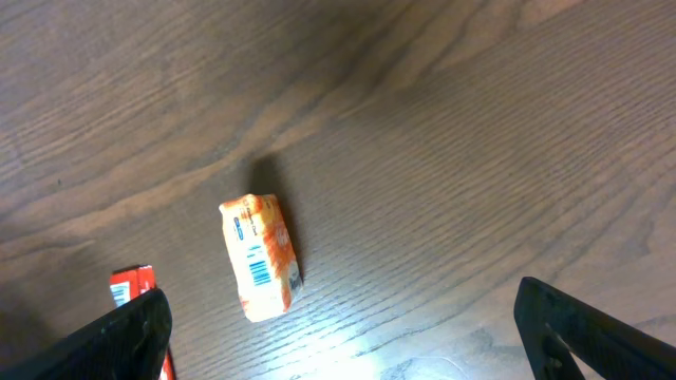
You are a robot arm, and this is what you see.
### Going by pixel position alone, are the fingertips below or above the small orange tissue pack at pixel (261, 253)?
Below.

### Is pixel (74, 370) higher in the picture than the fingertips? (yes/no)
No.

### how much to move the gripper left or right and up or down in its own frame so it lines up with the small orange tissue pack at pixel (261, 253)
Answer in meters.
left: 0.045, down: 0.050

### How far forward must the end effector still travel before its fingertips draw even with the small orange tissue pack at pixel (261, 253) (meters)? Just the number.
0.098

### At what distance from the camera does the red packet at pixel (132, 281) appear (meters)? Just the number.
0.266

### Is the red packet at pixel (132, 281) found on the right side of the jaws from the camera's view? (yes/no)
No.

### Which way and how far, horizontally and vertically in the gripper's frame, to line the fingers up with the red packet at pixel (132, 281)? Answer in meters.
left: 0.159, down: 0.105

